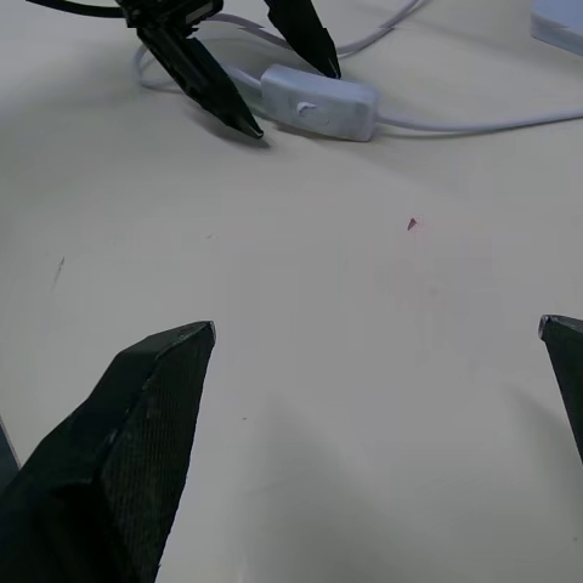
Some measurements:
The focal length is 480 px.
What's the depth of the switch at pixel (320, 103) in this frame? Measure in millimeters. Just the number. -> 244
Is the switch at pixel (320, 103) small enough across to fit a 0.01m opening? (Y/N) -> N
